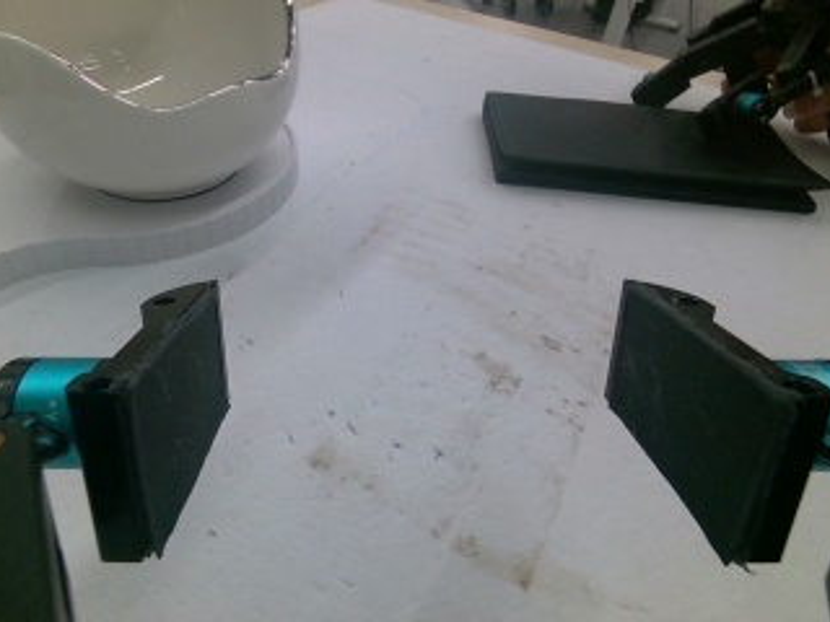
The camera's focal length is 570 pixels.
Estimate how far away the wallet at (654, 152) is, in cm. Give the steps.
Physical size ≈ 19.1 cm
Edges: (488, 136), (808, 168)
Apparent size = √((808 − 488)² + (168 − 136)²) = 322 px
Distance = focal length × physical size / apparent size = 570 × 19.1 / 322 = 33.8 cm
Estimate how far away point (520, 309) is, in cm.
24.3
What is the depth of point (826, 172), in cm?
37.3
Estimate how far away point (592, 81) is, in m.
0.462
